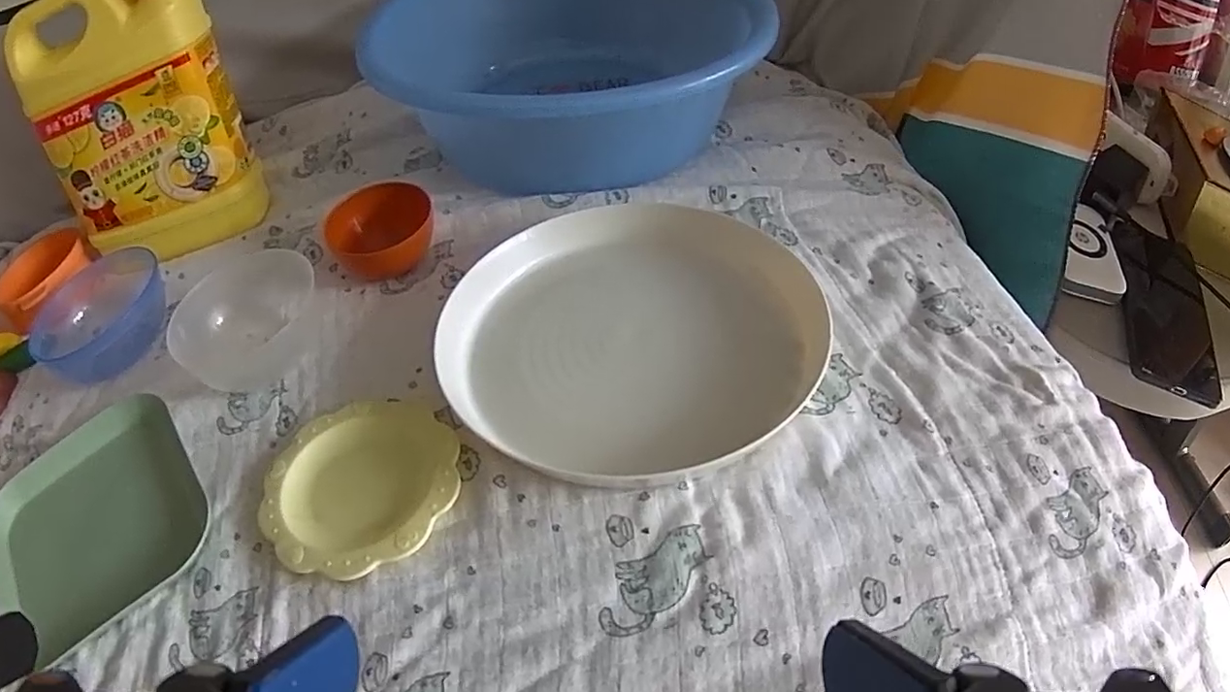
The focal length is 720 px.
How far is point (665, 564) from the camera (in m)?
0.277
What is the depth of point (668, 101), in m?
0.347
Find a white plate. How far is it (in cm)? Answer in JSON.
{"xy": [617, 346], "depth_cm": 35.4}
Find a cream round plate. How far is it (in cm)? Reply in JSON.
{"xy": [364, 481], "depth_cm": 32.0}
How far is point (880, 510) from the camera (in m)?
0.282
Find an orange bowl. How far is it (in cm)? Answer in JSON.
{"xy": [379, 228], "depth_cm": 41.9}
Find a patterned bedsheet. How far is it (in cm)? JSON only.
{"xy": [579, 657], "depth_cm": 25.9}
